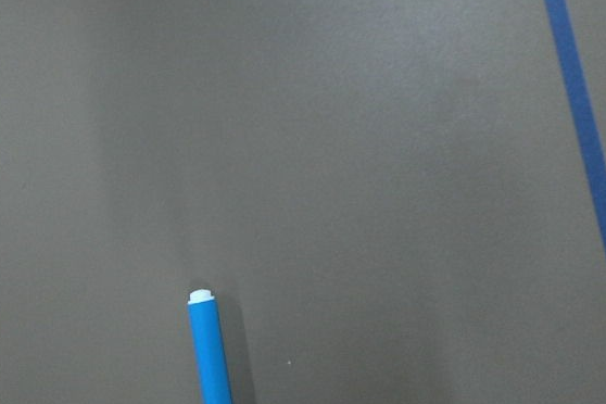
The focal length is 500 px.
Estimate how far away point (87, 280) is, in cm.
29.0
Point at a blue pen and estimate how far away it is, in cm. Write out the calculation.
Location: (203, 312)
Opposite edges: (200, 377), (227, 372)
Size in the image = √((227 - 200)² + (377 - 372)²) = 27 px
True size ≈ 1.4 cm
Depth = focal length × true size / size in the image = 500 × 1.4 / 27 = 25.9 cm
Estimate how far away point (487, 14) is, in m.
0.27
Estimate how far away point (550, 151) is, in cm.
25.5
